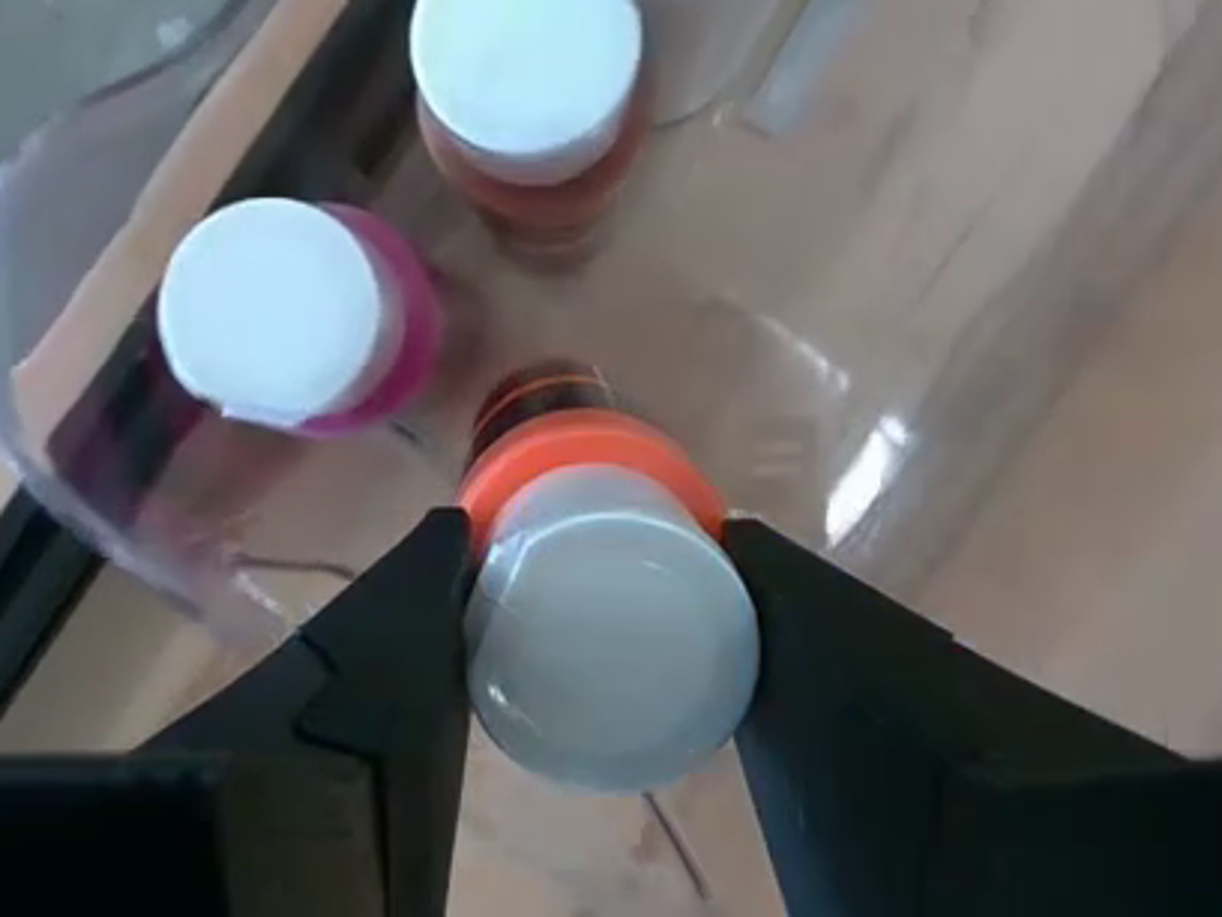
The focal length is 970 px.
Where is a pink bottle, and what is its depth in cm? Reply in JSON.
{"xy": [289, 328], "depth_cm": 11.6}
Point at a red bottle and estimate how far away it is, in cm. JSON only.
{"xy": [528, 79], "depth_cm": 11.2}
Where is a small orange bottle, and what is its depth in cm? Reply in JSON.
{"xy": [588, 588], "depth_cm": 8.8}
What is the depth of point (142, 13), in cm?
107.2
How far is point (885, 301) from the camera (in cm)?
21.1
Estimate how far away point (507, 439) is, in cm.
11.8
